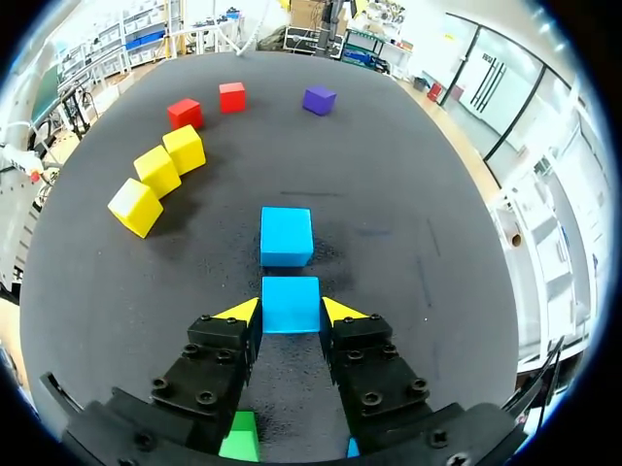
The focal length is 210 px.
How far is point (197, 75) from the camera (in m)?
0.282
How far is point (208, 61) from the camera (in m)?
0.326
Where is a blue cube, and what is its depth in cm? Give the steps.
Pixel: (290, 304)
Endpoints: (261, 305), (320, 305)
Apparent size = 320 - 261 = 59 px
Real size ~ 2.9 cm
Distance from the camera = focal length * real size / apparent size = 210 * 2.9 / 59 = 10.3 cm
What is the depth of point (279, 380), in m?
0.101
